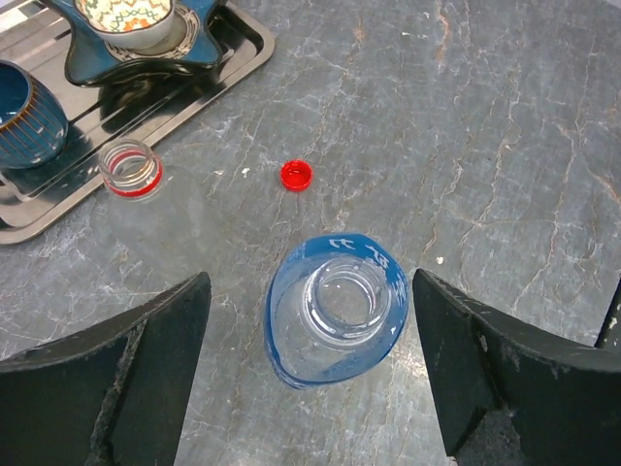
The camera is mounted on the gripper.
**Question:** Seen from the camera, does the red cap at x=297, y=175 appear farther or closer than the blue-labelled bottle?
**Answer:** farther

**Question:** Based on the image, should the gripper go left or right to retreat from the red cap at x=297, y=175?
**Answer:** right

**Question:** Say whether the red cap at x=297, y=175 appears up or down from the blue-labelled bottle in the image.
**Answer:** up

